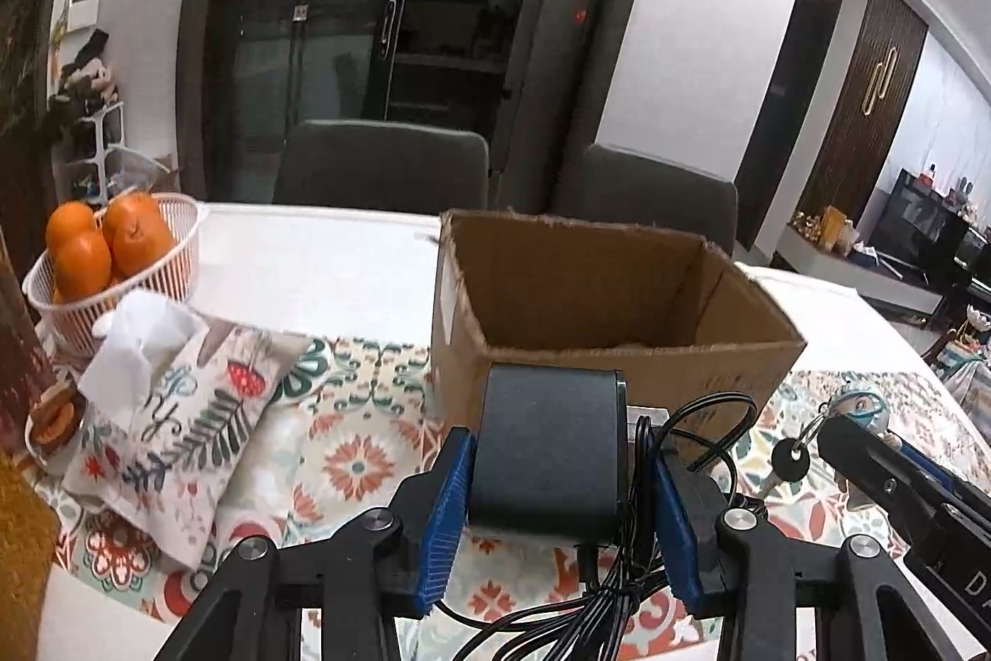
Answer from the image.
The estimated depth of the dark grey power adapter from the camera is 11.1 centimetres.
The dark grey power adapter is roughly 3.9 centimetres across.
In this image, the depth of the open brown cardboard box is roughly 38.5 centimetres.
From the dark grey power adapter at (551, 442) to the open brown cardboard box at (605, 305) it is 28.2 centimetres.
